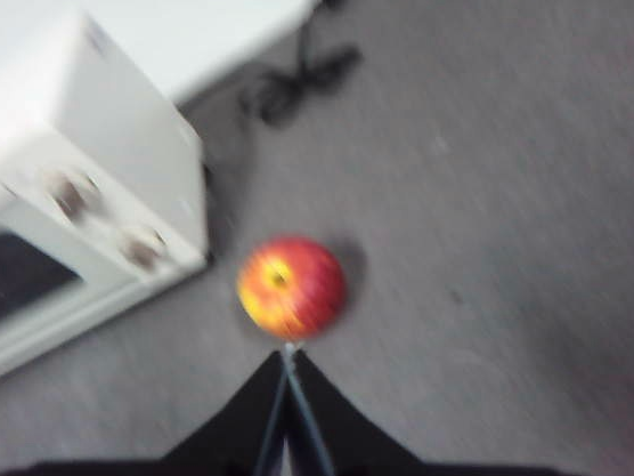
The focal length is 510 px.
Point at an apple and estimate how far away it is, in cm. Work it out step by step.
Pixel: (292, 287)
Edge pixels: (255, 323), (328, 250)
Size in the image = sqrt((328 - 255)^2 + (323 - 250)^2) = 103 px
True size ≈ 7.4 cm
Distance = focal length * true size / size in the image = 510 * 7.4 / 103 = 36.6 cm
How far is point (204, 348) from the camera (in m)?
0.441
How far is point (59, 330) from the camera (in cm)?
50.1
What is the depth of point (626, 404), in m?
0.265
